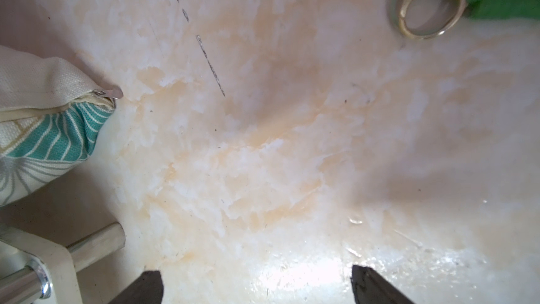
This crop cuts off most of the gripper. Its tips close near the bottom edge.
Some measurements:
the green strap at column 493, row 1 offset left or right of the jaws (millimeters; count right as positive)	95
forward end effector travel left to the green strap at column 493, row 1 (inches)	1.6
